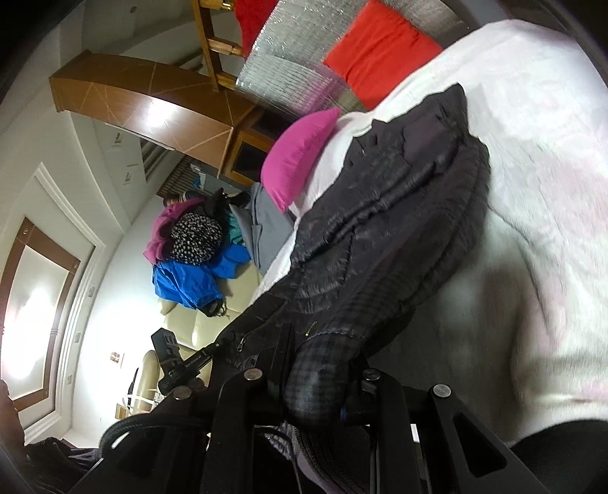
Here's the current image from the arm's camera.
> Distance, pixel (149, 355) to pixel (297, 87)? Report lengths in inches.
roughly 62.9 inches
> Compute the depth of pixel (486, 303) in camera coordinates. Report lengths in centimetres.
Close to 15.5 centimetres.
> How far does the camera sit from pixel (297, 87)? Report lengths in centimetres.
The camera is 88.7 centimetres from pixel (297, 87).
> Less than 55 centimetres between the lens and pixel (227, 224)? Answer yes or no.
no
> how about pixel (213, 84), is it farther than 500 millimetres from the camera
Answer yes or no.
yes
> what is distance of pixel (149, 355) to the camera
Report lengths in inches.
Pixel (149, 355) sits about 40.1 inches away.
